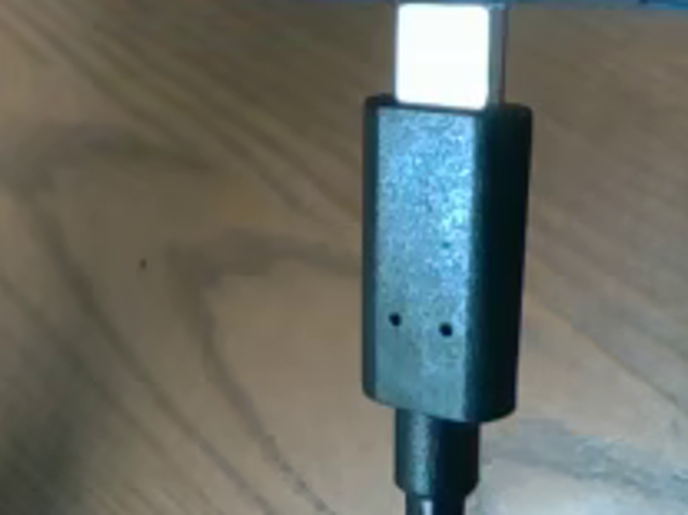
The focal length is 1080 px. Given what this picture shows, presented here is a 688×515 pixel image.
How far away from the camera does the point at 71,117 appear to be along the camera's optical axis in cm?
39.2

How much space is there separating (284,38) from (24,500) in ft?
0.602

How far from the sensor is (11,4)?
41.7 cm

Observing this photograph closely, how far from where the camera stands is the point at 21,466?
38.4cm

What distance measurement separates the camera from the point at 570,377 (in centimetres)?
27.7

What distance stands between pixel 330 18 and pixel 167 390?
128mm

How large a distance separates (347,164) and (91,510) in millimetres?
147

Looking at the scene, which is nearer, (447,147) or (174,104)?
(447,147)

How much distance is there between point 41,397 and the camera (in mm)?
383

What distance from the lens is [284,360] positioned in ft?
1.076

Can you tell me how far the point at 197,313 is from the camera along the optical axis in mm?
348

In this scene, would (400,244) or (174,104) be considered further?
(174,104)

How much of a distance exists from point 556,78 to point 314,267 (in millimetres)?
91

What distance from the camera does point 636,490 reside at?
10.38 inches

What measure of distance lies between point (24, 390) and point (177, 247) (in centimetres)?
8.4

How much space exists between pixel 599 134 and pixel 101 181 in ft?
0.587

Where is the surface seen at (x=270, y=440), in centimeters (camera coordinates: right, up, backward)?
(-2.2, -5.6, -32.6)

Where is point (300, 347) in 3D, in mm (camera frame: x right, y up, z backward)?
(-13, -27, -325)

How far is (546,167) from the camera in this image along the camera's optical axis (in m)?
0.289

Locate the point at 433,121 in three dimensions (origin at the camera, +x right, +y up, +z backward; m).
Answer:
(0.007, 0.010, -0.081)
